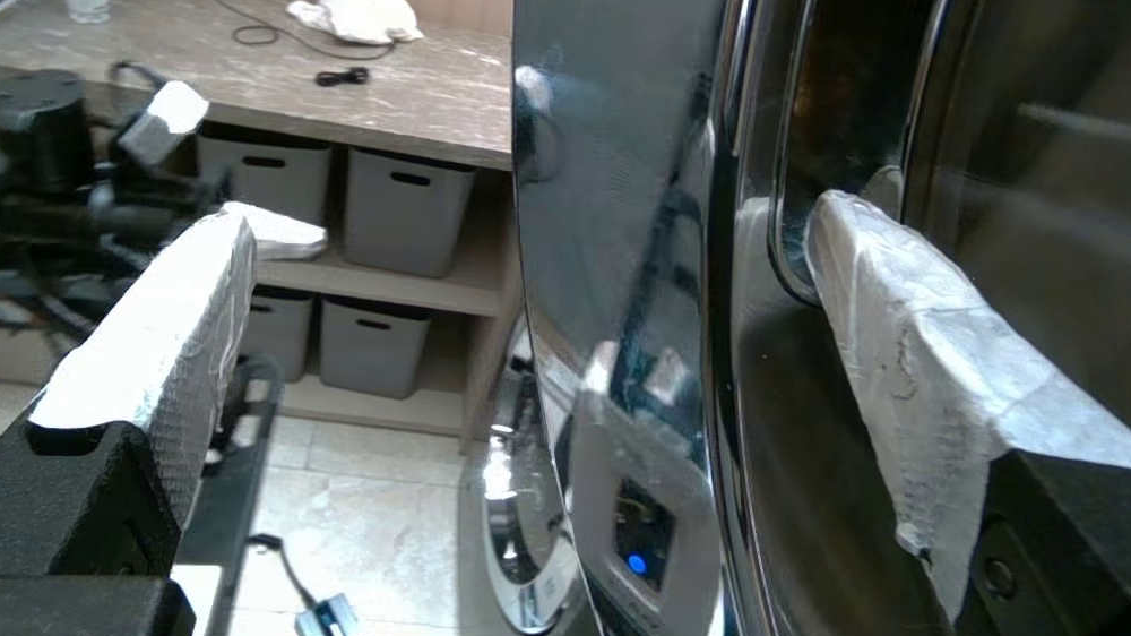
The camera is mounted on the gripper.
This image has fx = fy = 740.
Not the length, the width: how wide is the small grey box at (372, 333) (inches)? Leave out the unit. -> 9.2
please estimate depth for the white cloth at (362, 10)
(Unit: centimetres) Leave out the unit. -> 152.6
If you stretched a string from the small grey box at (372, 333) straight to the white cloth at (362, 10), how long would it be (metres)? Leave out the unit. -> 0.713
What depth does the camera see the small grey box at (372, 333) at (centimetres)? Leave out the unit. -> 171.8
